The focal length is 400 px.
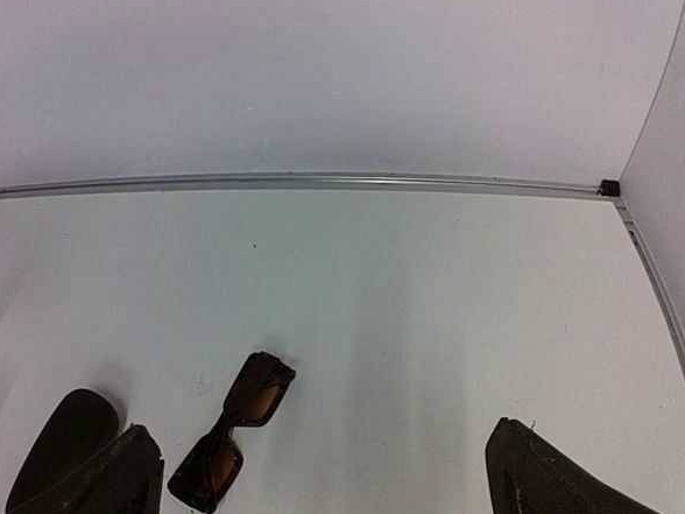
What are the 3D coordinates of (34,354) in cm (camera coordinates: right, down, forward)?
(-34.2, 11.2, 34.7)

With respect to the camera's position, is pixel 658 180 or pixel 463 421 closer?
pixel 463 421

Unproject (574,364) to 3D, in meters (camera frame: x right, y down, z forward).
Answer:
(0.216, 0.099, 0.321)

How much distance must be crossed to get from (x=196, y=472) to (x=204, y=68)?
1.464ft

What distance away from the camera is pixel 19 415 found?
0.976ft

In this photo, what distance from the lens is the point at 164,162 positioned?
56.7 centimetres

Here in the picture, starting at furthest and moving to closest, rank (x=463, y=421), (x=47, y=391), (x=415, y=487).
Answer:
(x=47, y=391) → (x=463, y=421) → (x=415, y=487)

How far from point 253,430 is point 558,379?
0.879 ft

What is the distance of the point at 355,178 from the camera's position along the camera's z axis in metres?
0.54

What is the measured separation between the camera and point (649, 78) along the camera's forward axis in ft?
1.23

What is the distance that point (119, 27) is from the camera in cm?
39.8

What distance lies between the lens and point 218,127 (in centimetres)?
51.4

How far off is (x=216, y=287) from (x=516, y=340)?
0.992 ft

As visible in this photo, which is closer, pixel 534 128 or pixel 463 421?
pixel 463 421

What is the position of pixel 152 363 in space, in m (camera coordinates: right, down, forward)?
(-0.181, 0.102, 0.345)

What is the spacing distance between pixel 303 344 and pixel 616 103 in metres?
0.48

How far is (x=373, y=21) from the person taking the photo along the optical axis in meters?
0.39

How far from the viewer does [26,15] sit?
0.37 meters

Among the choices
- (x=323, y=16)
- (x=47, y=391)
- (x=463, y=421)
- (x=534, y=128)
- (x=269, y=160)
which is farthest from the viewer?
(x=269, y=160)

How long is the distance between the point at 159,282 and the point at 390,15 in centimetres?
38.9

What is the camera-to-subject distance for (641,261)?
39.3cm

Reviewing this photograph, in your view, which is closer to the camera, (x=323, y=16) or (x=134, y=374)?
(x=134, y=374)

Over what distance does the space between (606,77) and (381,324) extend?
0.41 metres
